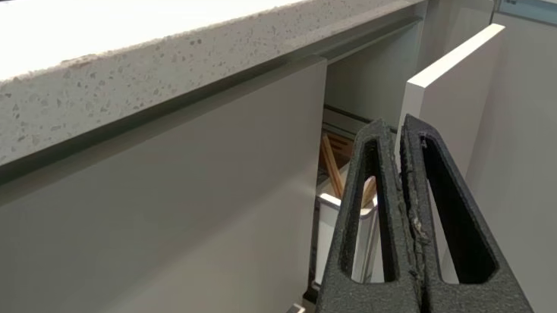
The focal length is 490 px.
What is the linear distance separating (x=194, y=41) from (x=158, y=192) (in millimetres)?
114

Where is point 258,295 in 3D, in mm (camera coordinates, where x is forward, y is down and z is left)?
(540, 150, 21)

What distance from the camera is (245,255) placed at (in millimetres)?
493

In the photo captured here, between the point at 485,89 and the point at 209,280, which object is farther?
the point at 485,89

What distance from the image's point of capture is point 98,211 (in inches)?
12.80

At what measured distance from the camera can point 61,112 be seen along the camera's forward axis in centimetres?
25.5

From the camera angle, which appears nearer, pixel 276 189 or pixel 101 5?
pixel 101 5

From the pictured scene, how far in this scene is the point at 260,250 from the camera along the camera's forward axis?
51.5 centimetres

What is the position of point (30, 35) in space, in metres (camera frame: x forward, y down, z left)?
(0.269, -0.061, 0.124)

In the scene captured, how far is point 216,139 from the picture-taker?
393 mm

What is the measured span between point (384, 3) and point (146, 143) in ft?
0.995

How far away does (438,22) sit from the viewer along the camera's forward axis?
72.6 cm

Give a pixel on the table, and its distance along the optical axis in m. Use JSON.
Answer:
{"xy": [94, 48], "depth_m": 0.261}

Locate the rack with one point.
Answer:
[353, 207]

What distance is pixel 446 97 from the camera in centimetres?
50.3

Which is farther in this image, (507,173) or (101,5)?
(507,173)

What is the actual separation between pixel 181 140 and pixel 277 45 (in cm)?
10.1

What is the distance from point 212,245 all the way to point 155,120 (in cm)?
14.3

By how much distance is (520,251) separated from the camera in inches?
32.91
